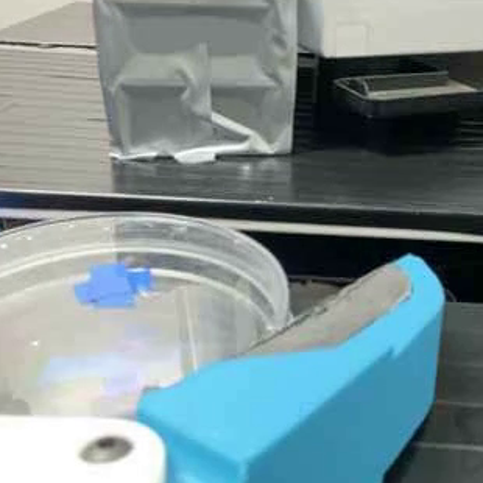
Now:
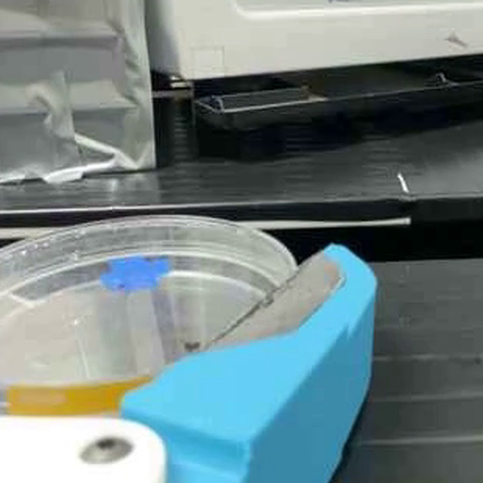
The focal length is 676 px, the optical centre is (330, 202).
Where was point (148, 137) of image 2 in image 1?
[287, 120]
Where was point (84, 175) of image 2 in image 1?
[217, 156]
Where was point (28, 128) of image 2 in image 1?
[165, 102]
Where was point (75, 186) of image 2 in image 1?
[207, 168]
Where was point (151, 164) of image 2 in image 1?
[287, 149]
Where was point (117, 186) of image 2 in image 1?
[249, 172]
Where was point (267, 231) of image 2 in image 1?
[425, 236]
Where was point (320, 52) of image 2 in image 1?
[466, 34]
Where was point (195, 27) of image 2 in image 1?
[343, 0]
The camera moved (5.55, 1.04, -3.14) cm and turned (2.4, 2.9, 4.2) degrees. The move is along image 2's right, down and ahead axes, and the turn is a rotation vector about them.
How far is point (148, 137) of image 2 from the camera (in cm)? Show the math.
In image 1: (287, 120)
Lens distortion: small
With the camera's turn undone = (287, 120) rotated by (-2.4, -2.9, -4.2) degrees = (248, 153)
Parallax in x = 248 - 148 = 100 px
Pixels from centre = 248 - 330 = -82 px
Depth = (focal length * move right - pixels from centre * move ahead) / parallax = (676 * 5.55 - (-82) * (-3.14)) / 100 = (3751.8 - 257.48) / 100 = 3494.32 / 100 = 34.9 cm
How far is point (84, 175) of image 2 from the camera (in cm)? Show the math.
In image 1: (217, 156)
Lens distortion: small
With the camera's turn undone = (217, 156) rotated by (-2.4, -2.9, -4.2) degrees = (180, 194)
Parallax in x = 180 - 84 = 96 px
Pixels from centre = 180 - 330 = -150 px
Depth = (focal length * move right - pixels from centre * move ahead) / parallax = (676 * 5.55 - (-150) * (-3.14)) / 96 = (3751.8 - 471) / 96 = 3280.8 / 96 = 34.2 cm
